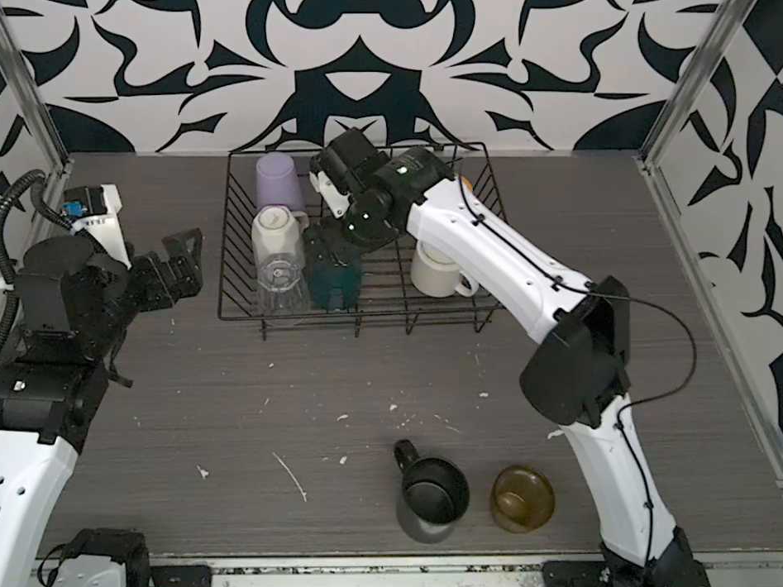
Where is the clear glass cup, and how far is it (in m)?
(281, 292), 0.922 m
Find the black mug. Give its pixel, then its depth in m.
(436, 490), 0.831 m
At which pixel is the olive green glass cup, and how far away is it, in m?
(523, 498), 0.820 m
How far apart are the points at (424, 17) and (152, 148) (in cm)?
59.9
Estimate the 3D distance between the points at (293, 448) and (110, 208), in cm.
44.7
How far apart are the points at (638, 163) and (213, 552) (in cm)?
104.6
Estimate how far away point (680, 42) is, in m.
1.084
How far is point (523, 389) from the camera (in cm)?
61.2
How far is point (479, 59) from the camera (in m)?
1.114
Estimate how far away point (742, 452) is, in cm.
89.0
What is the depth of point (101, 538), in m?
0.674
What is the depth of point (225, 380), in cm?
93.0
